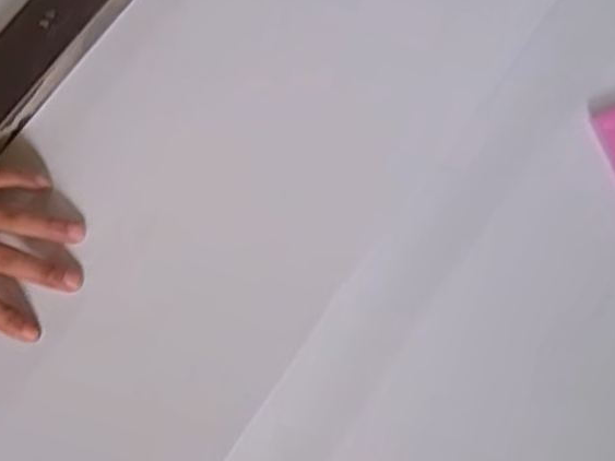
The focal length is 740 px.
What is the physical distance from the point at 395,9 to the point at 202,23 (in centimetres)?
16.7

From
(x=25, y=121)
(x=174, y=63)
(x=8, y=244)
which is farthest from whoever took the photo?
(x=174, y=63)

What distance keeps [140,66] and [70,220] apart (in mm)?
158

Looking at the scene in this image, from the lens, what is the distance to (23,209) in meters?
0.524

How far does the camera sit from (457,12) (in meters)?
0.658

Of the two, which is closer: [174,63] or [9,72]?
[9,72]

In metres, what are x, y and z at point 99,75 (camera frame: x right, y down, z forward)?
(-0.172, -0.127, 0.612)

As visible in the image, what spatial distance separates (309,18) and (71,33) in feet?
0.662

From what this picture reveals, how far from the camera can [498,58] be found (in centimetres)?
65.4

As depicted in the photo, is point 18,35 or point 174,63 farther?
point 174,63

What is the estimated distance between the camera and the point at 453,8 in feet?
2.160

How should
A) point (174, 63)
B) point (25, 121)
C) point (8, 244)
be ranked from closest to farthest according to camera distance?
1. point (8, 244)
2. point (25, 121)
3. point (174, 63)

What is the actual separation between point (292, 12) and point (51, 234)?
11.10 inches

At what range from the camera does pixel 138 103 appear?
2.033 ft

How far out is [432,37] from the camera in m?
0.659

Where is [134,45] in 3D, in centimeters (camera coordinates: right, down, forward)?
(-14.5, -15.5, 62.4)

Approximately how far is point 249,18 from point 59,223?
245 millimetres

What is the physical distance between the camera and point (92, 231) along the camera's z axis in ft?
1.938

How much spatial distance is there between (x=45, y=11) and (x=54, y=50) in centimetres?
3.2

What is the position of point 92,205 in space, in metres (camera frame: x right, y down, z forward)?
(-0.176, -0.020, 0.596)

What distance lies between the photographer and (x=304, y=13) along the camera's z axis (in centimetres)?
65.0

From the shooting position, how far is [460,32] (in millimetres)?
657
